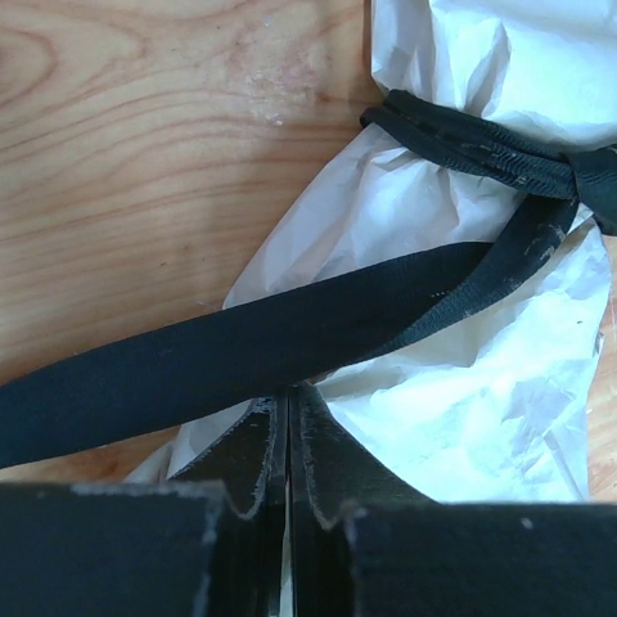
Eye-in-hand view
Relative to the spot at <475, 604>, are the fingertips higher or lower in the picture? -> Higher.
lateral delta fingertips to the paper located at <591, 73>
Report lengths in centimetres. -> 6.4 centimetres right.
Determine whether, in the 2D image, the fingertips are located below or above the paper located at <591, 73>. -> Below.
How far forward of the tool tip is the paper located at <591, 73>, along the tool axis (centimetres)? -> ~3.2 centimetres.
